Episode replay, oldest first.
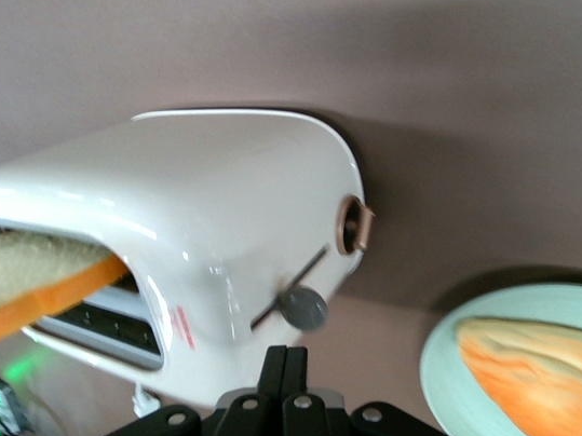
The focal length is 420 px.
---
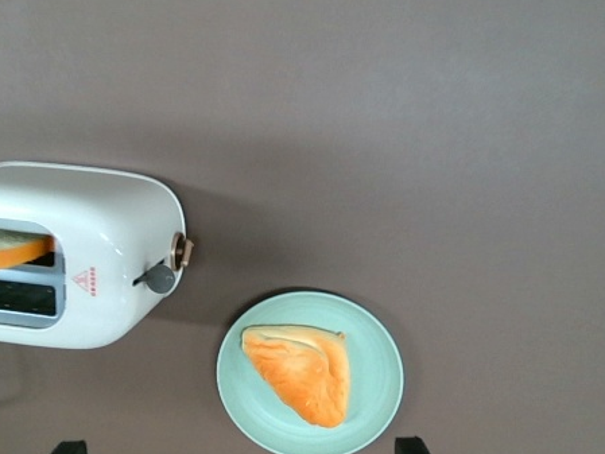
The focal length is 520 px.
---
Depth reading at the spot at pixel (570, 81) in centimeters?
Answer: 49.7 centimeters
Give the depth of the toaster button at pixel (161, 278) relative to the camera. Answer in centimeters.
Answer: 42.0 centimeters
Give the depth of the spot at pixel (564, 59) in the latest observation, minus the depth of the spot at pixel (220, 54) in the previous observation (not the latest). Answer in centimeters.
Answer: 18.3 centimeters
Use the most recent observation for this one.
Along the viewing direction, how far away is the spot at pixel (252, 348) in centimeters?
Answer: 53.1 centimeters
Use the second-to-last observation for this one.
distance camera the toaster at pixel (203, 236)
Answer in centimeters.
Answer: 17.9 centimeters
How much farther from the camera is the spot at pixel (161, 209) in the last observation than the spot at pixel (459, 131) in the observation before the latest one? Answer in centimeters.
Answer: 23.3 centimeters
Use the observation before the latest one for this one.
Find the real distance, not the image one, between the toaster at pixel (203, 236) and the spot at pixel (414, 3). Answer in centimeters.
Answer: 17.8 centimeters
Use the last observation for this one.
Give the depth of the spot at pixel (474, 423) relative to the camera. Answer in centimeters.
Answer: 56.7 centimeters
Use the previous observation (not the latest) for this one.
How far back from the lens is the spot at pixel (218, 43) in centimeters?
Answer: 30.7 centimeters
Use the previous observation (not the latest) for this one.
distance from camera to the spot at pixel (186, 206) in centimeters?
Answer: 18.4 centimeters
